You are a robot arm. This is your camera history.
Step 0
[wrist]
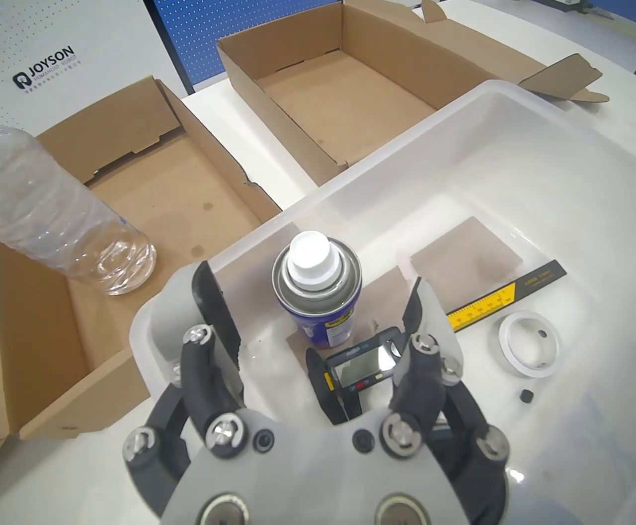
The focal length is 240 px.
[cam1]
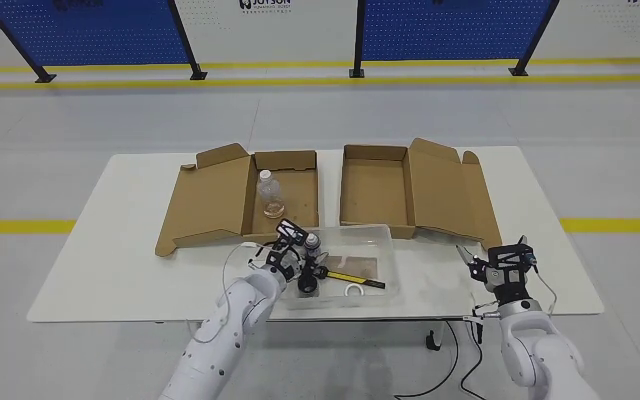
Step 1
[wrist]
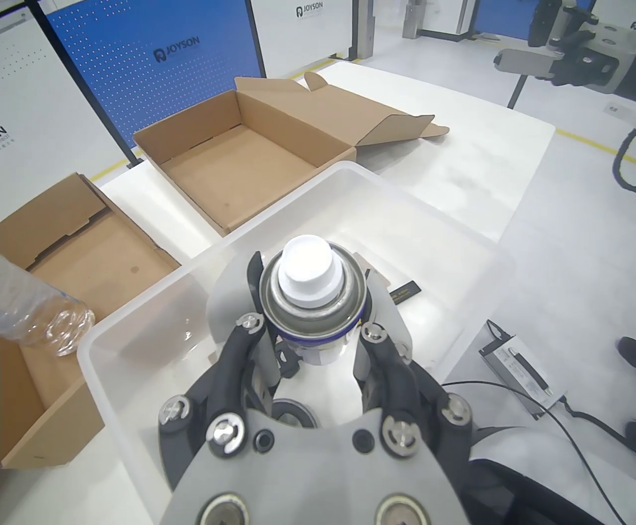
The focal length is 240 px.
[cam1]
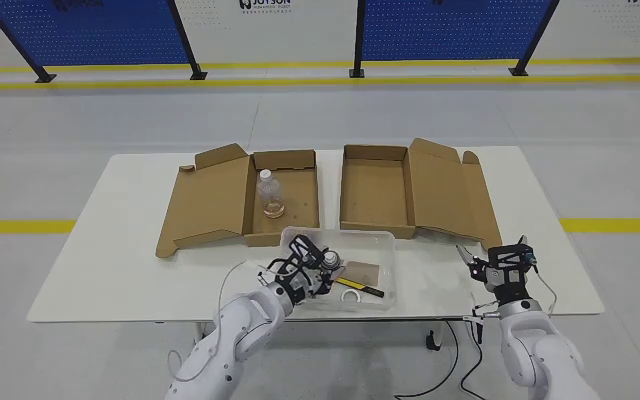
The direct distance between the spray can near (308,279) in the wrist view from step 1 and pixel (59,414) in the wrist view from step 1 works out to 25.1 centimetres.
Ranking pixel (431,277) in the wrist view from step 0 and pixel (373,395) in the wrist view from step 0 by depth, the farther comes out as pixel (431,277) in the wrist view from step 0.
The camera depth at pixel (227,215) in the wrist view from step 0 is 25.6 centimetres.
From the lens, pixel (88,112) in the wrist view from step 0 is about 25.8 centimetres away.
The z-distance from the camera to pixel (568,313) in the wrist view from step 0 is 18.5 centimetres.
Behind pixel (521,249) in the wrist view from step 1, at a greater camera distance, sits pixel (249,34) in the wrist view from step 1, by 86.8 centimetres.
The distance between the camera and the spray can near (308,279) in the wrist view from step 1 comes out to 8.9 centimetres.
